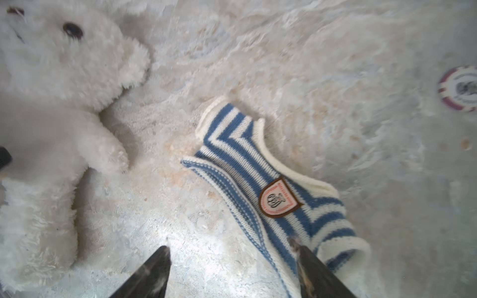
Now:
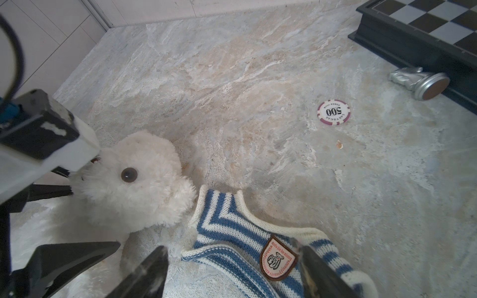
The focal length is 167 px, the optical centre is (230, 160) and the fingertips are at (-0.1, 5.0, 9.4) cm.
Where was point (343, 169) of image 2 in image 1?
[463, 182]
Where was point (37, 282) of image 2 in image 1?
out of view
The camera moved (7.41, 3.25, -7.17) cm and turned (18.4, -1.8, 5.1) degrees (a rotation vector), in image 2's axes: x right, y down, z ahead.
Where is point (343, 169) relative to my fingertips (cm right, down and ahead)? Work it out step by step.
In image 1: (463, 182)
Lens distortion: small
Corrected for the turn = (463, 182) rotated by (-18.4, 1.8, -5.1) degrees = (503, 218)
Shift in x = 503 - 343 = 160 px
Pixels from centre = 503 - 230 = 273 px
Depth = (focal length * move right - pixels from centre * move ahead) / shift = (167 * 7.41 - 273 * (-7.17)) / 160 = (1237.47 - (-1957.41)) / 160 = 3194.88 / 160 = 20.0 cm
Right of the camera = (x - centre x) * depth / focal length = (343 - 230) * 20.0 / 167 = 13.5 cm
Down from the camera = (y - centre y) * depth / focal length = (169 - 160) * 20.0 / 167 = 1.1 cm
From the fingertips = (right, down, depth) - fingertips = (13.5, 1.1, 20.0) - (-0.1, 5.0, 9.4) = (13.6, -3.9, 10.6) cm
Would the fingertips close on that exact spot? no
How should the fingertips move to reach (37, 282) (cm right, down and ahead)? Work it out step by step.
In image 1: out of view, so can't triangulate
Estimated depth: about 11.4 cm
Right of the camera: about -13.3 cm
Down from the camera: about 7.8 cm
From the fingertips = (right, down, depth) - fingertips = (-13.3, 7.8, 11.4) - (-0.1, 5.0, 9.4) = (-13.2, 2.8, 2.0) cm
Would the fingertips close on that exact spot? no
